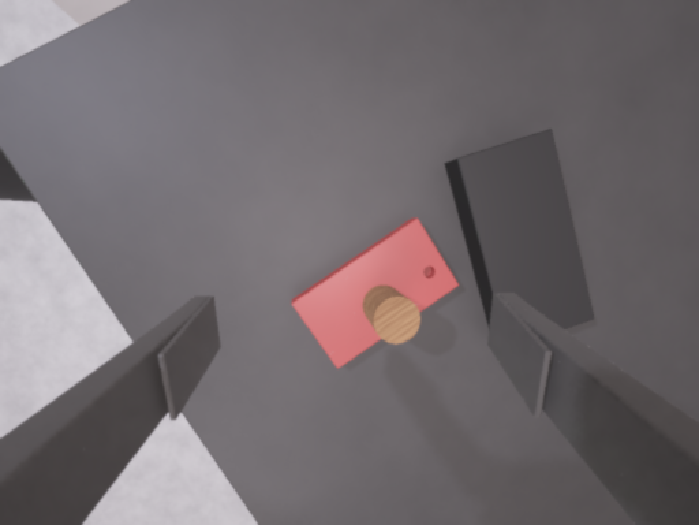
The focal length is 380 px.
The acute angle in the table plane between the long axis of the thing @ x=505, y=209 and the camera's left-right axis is 72 deg.
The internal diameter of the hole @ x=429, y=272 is 1 cm.
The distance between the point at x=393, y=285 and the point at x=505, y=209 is 9 cm.
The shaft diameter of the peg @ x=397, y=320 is 3 cm.
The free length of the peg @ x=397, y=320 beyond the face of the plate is 4 cm.
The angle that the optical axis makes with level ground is 80 deg.
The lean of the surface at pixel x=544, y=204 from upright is 90 deg.
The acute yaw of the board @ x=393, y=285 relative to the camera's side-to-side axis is 34 deg.
